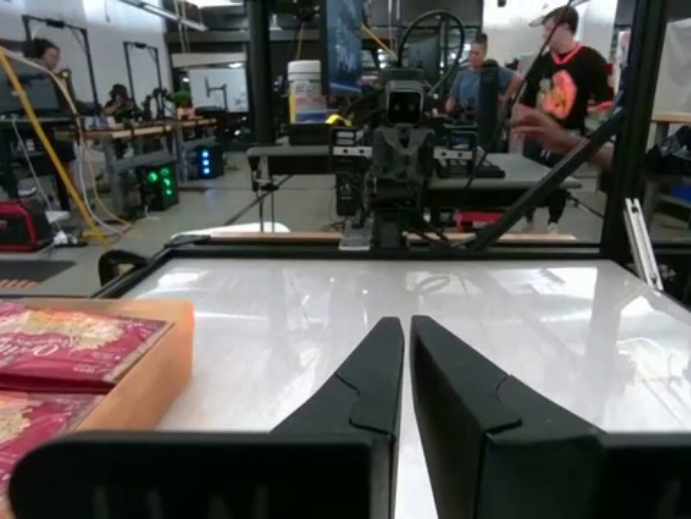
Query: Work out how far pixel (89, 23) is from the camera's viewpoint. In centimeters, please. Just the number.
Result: 470.7
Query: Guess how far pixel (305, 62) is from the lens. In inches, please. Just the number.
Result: 50.5
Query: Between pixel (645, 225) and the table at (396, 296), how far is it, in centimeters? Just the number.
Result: 39.9
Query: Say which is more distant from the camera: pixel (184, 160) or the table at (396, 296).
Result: pixel (184, 160)
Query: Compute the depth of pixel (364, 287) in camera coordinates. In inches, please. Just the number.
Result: 25.7
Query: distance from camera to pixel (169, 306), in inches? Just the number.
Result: 17.4
